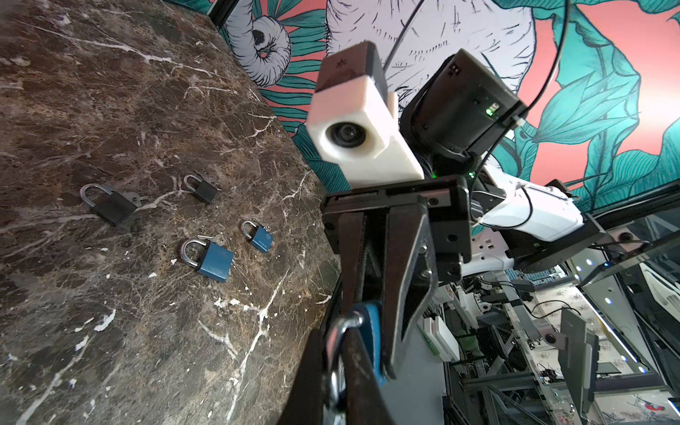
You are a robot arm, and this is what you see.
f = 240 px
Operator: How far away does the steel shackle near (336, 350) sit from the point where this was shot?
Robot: Around 8 cm.
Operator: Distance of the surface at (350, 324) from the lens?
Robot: 10 cm.
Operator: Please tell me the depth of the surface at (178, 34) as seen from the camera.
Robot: Its depth is about 52 cm.
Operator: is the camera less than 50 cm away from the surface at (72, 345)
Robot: Yes.
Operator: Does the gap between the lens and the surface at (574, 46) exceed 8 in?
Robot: Yes.
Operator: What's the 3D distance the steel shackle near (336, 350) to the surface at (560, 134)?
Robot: Looks like 76 cm.
